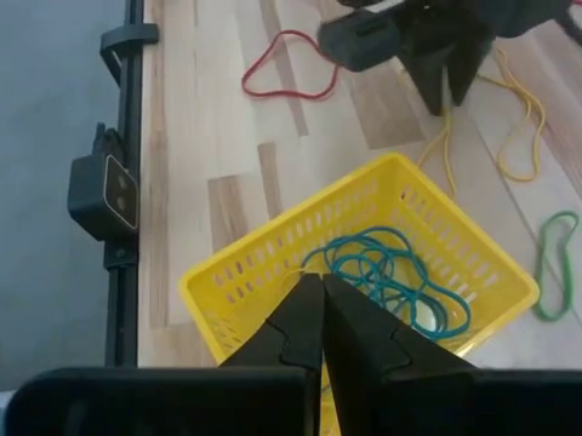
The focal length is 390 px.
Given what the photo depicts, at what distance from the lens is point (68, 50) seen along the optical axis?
1.75m

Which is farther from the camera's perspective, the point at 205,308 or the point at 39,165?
the point at 39,165

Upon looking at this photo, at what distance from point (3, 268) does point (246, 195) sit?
4.248 feet

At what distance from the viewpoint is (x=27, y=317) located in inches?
44.92

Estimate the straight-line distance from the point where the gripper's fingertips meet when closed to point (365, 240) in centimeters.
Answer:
16.6

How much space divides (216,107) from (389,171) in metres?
0.18

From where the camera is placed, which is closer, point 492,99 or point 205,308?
point 205,308

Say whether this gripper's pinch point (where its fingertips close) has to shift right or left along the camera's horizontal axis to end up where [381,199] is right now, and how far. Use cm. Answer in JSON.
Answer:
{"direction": "right", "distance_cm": 5.1}

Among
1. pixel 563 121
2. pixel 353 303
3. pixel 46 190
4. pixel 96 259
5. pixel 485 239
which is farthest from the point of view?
pixel 46 190

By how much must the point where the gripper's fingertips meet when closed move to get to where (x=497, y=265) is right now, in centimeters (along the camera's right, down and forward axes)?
(10.1, 0.6, 10.0)

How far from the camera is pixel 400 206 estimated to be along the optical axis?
25.6 centimetres

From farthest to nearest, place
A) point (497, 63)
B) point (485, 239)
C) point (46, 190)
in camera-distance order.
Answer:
point (46, 190) → point (497, 63) → point (485, 239)

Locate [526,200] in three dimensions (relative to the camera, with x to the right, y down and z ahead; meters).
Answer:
(0.169, -0.013, 0.284)

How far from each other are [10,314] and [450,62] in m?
1.34

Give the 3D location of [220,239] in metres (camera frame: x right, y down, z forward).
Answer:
(-0.052, 0.015, 0.285)

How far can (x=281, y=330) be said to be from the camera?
0.07 metres

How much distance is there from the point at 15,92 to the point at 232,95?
1.75 m

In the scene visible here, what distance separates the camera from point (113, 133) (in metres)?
0.32

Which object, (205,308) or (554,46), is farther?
(554,46)

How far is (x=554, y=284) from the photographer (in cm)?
25.3

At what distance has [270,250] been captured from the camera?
23.6 centimetres

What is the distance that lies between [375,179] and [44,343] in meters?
1.21

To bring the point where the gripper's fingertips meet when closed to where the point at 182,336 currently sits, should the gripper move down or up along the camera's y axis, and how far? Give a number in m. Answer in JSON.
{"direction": "down", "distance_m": 0.057}

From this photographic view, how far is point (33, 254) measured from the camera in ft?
4.08

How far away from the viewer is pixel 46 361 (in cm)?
107.4

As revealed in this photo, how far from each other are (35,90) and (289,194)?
1790 millimetres

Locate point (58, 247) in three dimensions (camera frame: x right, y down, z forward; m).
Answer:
(-0.753, 0.096, 1.252)
